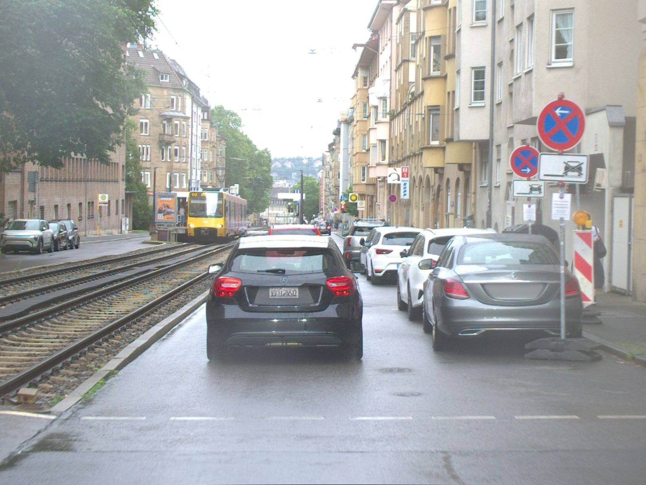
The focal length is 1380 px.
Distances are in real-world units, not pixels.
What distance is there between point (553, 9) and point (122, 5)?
83.7 feet

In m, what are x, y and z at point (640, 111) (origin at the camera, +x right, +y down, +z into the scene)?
(7.19, -2.95, 31.34)

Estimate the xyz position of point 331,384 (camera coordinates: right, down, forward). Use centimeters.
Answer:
(9, 152, 1483)

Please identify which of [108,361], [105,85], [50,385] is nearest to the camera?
[50,385]

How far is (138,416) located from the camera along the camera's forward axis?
1117 centimetres

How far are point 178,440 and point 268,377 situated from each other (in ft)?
15.1

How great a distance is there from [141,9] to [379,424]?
1698 inches

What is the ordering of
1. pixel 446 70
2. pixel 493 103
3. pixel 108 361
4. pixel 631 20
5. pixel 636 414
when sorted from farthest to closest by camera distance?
pixel 446 70 → pixel 493 103 → pixel 631 20 → pixel 108 361 → pixel 636 414

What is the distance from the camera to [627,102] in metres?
31.3

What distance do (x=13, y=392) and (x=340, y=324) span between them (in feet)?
12.0

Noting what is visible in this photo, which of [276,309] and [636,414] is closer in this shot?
[636,414]

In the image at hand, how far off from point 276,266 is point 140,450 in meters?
5.55

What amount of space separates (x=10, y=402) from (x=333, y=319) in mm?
3733

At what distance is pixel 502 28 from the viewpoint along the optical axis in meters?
46.8

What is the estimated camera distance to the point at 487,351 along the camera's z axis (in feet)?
53.5

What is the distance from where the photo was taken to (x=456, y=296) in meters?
18.4

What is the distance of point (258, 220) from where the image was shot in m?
14.8

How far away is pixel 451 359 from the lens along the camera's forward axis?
1572 centimetres

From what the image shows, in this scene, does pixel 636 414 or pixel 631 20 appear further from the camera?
pixel 631 20

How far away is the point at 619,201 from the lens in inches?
1142

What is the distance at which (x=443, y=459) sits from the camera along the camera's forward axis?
30.0 feet

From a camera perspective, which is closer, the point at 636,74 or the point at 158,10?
the point at 636,74

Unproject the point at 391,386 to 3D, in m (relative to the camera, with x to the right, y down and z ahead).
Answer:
(0.66, 1.37, 13.21)
